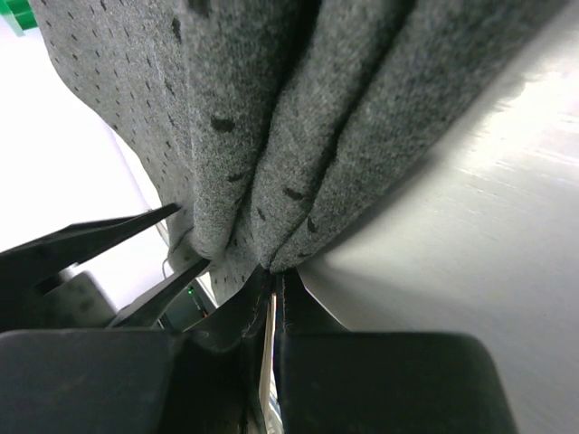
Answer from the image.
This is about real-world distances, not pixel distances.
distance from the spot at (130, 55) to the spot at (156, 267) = 77.0 cm
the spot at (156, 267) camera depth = 86.6 cm
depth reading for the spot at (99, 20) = 17.6 cm
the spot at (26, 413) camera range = 2.9 cm
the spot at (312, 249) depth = 9.5 cm
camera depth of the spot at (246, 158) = 8.5 cm
